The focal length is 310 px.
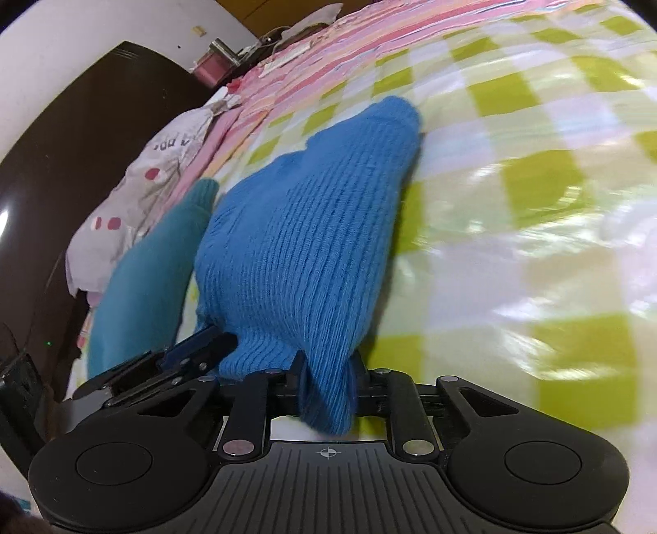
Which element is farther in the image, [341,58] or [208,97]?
[208,97]

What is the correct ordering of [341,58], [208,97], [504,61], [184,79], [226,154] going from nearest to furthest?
[504,61]
[341,58]
[226,154]
[184,79]
[208,97]

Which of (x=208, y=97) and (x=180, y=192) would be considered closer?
(x=180, y=192)

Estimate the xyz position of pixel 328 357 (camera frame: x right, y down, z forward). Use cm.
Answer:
(0.0, 3.0, 12.4)

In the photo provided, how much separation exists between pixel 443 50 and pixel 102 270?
711mm

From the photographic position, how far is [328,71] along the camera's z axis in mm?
502

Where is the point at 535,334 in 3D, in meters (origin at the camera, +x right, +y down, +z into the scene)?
(0.098, 0.024, 0.120)

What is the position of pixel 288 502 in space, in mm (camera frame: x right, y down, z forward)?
(-7, 38, 43)

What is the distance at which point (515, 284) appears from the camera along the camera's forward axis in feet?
0.445

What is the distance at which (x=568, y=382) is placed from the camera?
99mm

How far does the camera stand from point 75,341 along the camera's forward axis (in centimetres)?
68.3

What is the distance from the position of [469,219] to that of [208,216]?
34.1cm

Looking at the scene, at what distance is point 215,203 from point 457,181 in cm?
34.7

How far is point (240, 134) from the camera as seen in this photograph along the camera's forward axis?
0.649 metres

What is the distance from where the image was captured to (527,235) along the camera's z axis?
141mm

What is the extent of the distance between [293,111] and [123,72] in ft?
3.502

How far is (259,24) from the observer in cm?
155.5

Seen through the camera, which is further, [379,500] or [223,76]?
[223,76]

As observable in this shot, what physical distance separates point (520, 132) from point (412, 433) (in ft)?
0.694

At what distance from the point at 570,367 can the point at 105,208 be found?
0.816 meters

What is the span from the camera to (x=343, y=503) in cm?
4.3

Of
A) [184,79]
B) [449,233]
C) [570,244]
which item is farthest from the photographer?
[184,79]

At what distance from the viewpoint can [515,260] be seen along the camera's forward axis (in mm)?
141
